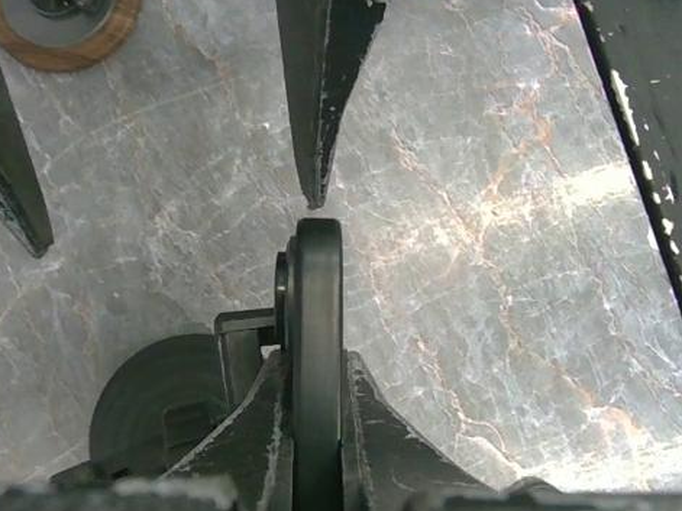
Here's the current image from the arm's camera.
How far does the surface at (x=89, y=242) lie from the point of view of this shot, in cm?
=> 36 centimeters from the camera.
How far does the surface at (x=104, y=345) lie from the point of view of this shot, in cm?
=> 34 centimeters from the camera.
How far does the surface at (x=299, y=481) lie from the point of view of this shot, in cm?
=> 8 centimeters from the camera.
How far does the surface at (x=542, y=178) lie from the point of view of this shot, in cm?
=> 36 centimeters from the camera.
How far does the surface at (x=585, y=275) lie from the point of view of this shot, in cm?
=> 35 centimeters from the camera.
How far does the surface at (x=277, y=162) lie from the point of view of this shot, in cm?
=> 36 centimeters from the camera.
